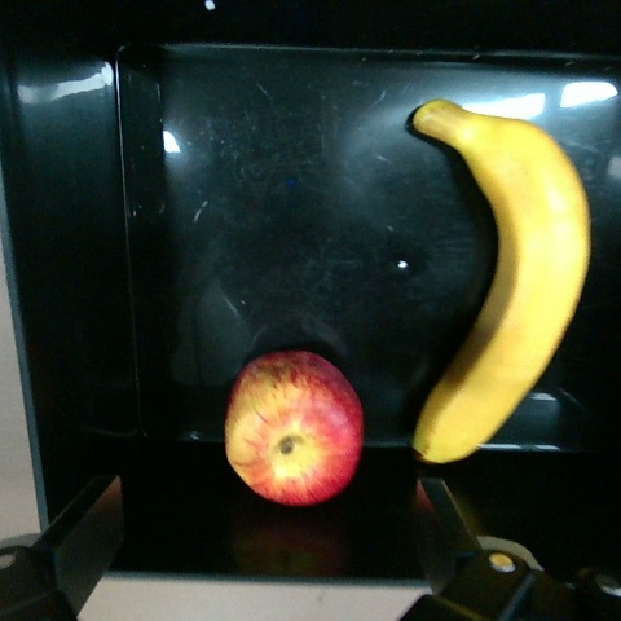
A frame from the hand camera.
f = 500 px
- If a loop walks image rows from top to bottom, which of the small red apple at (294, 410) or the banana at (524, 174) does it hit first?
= the banana
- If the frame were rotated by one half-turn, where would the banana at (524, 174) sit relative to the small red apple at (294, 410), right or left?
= left
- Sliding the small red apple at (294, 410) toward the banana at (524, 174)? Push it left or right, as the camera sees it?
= right
